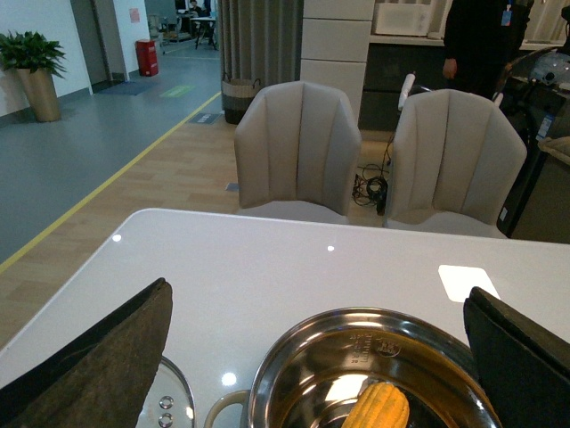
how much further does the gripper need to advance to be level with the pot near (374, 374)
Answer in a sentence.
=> For the fingertips to be even with the pot near (374, 374), the arm must advance 0.187 m.
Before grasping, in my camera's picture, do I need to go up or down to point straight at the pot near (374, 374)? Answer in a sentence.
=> In this camera frame, the fingers aim at the pot near (374, 374) once they move down.
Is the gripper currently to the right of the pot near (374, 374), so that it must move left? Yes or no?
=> no
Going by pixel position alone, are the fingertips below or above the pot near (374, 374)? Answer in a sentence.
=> The fingertips appear above the pot near (374, 374) in the photo.
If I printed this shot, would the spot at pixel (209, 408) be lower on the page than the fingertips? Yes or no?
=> Yes.
